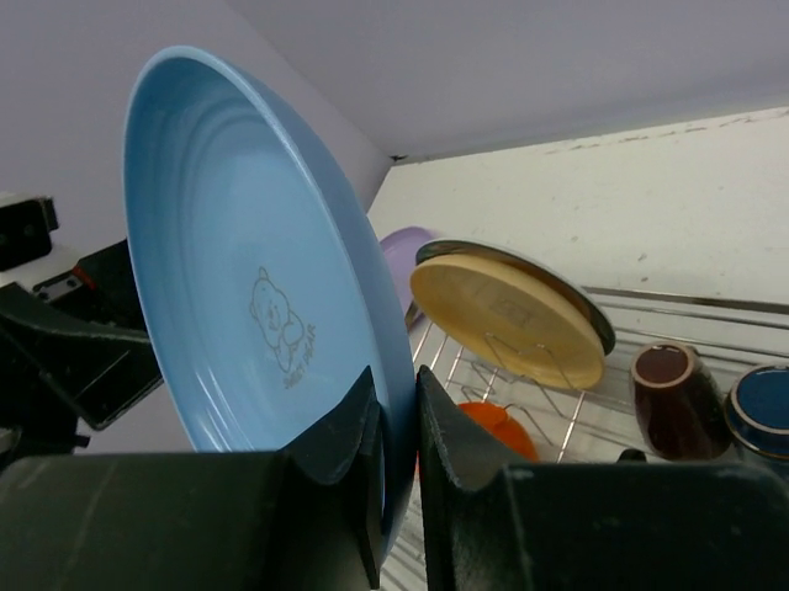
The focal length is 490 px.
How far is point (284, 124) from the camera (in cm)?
11.9
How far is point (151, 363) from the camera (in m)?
0.268
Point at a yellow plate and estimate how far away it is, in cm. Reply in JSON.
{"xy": [494, 308], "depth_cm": 46.6}
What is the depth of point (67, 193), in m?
0.674
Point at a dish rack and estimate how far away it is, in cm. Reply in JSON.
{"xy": [573, 425], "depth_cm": 47.3}
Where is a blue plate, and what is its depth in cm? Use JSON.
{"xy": [266, 289], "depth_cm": 20.3}
